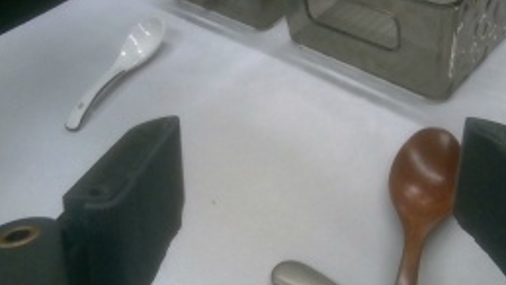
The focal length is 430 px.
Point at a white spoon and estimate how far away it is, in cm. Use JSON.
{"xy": [145, 40], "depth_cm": 40.4}
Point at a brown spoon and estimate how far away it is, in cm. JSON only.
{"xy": [422, 168], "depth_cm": 23.4}
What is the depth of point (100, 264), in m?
0.067
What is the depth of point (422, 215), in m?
0.216
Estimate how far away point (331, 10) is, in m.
0.319
